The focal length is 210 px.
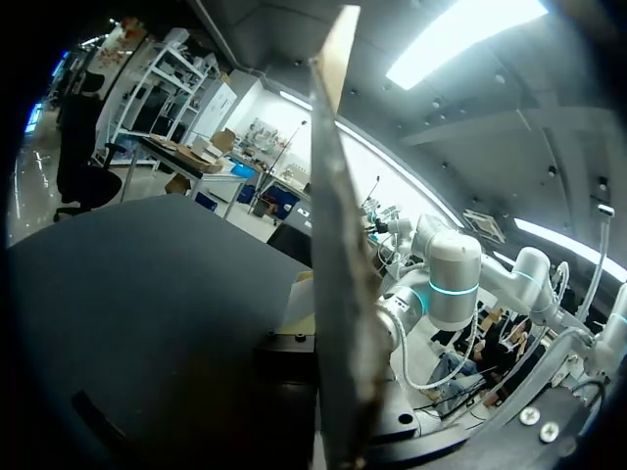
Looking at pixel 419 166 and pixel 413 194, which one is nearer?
pixel 419 166

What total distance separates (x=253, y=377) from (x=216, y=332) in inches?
3.63

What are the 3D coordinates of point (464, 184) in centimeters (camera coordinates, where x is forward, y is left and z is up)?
(421.2, -362.9, 147.9)

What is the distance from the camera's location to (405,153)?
13.851ft

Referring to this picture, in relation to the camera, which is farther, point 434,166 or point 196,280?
point 434,166

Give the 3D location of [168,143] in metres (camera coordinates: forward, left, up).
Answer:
(1.108, 1.186, 0.759)

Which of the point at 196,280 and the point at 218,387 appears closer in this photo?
the point at 218,387

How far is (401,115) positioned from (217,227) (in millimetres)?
4283

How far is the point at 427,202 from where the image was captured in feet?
17.111

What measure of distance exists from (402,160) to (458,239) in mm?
4665

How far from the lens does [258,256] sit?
1.943 ft

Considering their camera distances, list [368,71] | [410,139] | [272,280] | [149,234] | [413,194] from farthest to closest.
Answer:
[413,194], [410,139], [368,71], [272,280], [149,234]

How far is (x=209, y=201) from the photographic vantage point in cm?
199.0

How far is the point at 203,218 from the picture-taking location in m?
0.575

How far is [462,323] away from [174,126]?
369.6 cm

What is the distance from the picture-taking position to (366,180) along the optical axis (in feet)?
15.796

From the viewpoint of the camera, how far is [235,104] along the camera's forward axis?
3.239m

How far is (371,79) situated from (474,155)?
2383mm

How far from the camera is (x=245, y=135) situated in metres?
4.057

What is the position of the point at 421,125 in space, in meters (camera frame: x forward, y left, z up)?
(3.105, -1.862, 2.198)

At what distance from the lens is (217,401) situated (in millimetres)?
169

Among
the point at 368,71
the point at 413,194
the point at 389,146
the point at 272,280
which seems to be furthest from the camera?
the point at 413,194

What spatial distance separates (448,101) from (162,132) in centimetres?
438.8
